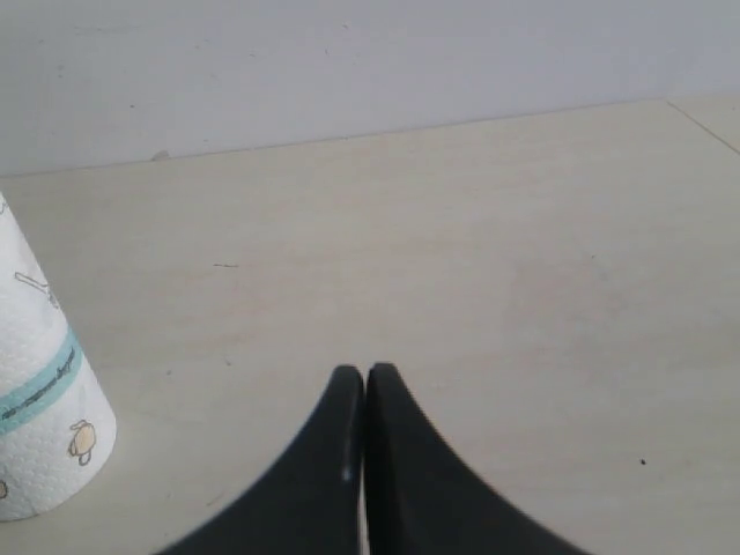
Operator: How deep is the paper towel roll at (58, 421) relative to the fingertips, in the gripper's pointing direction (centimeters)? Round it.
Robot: 15 cm or so.
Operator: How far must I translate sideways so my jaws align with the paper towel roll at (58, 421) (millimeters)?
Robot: Roughly 157 mm to the left for the paper towel roll at (58, 421).
